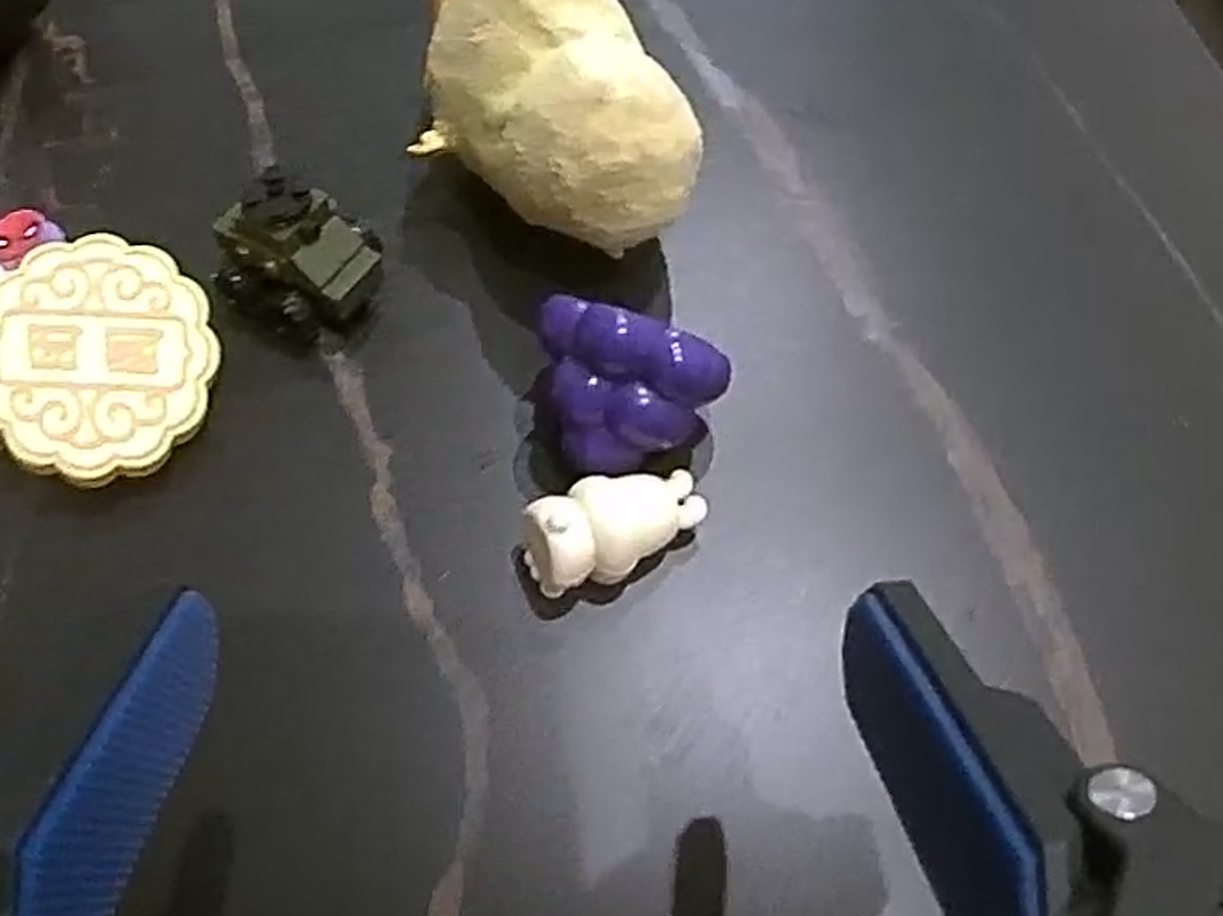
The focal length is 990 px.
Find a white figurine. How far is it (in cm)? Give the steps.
Pixel: (589, 536)
Edges: (590, 476), (633, 569)
Span in the image = √((633 − 590)² + (569 − 476)²) = 102 px
Real span ≈ 1.9 cm
Depth = focal length × real span ÷ span in the image = 990 × 1.9 ÷ 102 = 18.4 cm
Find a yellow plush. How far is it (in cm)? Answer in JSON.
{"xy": [544, 87], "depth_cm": 20.4}
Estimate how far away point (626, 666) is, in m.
0.179
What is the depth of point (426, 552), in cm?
19.4
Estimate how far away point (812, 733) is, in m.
0.169
